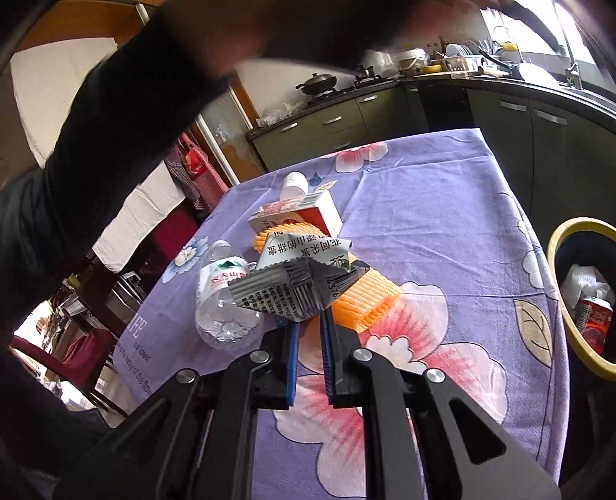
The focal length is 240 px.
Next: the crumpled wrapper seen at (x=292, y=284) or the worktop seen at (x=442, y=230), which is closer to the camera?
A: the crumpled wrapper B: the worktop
A
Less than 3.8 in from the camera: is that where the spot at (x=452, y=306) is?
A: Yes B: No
B
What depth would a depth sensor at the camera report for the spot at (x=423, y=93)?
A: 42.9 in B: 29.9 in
A
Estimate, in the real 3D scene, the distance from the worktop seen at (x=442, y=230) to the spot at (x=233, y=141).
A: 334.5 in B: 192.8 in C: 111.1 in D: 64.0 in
D
